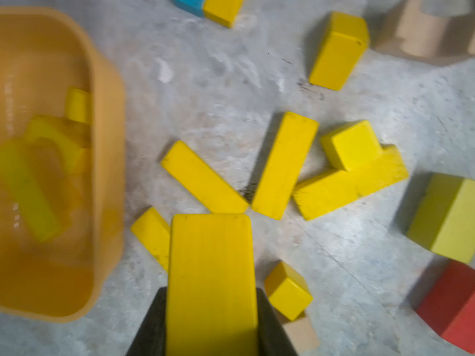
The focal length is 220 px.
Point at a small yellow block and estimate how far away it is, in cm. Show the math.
Position in the image: (210, 306)
Opposite edges: (167, 288), (255, 288)
Span in pixels = 255 - 167 = 88 px
Physical span ~ 2.8 cm
Distance = focal length * physical span / span in pixels = 220 * 2.8 / 88 = 7.0 cm
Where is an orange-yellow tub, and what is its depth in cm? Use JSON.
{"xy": [5, 60], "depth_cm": 23.1}
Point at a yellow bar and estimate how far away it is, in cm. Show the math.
Position in the image: (183, 164)
Opposite edges: (193, 195), (214, 172)
Span in pixels = sqrt((214 - 193)**2 + (195 - 172)**2) = 31 px
Physical span ~ 2.9 cm
Distance = focal length * physical span / span in pixels = 220 * 2.9 / 31 = 20.6 cm
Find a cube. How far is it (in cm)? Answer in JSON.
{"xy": [468, 302], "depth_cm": 17.8}
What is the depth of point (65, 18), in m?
0.161
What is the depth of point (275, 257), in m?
0.227
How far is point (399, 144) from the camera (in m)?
0.197
